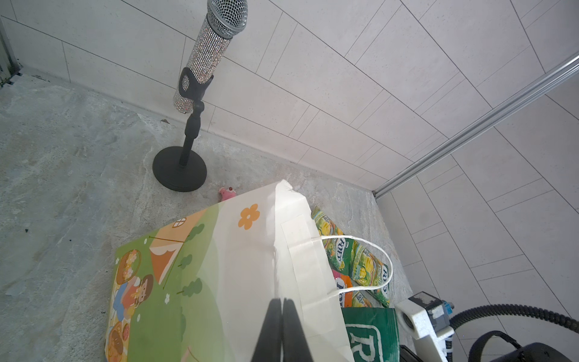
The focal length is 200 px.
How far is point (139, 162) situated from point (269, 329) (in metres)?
0.48

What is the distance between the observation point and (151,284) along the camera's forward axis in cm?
20.0

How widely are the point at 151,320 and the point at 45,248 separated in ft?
0.86

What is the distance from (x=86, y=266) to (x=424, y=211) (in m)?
0.99

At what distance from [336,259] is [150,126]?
60.0cm

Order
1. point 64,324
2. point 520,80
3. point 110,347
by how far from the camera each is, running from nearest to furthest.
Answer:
point 110,347 → point 64,324 → point 520,80

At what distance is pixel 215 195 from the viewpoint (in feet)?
1.61

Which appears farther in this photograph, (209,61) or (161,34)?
(161,34)

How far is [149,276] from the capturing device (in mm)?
208

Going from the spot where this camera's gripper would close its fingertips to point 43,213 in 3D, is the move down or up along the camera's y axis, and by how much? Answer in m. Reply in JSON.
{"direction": "up", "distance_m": 0.022}

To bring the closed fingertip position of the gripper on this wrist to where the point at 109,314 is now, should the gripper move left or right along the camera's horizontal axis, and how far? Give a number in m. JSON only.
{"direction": "left", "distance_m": 0.234}

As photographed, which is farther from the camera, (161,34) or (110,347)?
(161,34)

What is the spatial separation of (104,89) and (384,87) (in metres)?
0.71

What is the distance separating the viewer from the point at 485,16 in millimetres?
451

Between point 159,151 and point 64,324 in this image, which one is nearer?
point 64,324

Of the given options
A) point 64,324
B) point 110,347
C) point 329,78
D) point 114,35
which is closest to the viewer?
point 110,347

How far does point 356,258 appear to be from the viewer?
2.083 feet

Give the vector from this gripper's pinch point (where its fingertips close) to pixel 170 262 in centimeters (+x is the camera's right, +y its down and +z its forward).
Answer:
(-10.3, 1.0, 9.6)

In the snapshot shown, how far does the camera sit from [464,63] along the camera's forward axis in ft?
1.74

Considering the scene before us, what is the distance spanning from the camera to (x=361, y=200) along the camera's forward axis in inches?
33.18

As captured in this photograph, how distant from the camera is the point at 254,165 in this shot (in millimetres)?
611

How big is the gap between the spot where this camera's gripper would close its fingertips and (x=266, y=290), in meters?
0.02

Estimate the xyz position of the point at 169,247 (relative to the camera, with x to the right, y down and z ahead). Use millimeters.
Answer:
(-110, 51, 202)

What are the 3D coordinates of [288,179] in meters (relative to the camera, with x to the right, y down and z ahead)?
(0.028, -0.041, 0.662)

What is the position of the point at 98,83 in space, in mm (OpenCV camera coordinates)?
(-418, -238, 465)

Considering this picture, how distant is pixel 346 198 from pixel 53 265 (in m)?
0.78

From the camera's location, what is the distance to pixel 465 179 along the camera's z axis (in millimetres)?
702
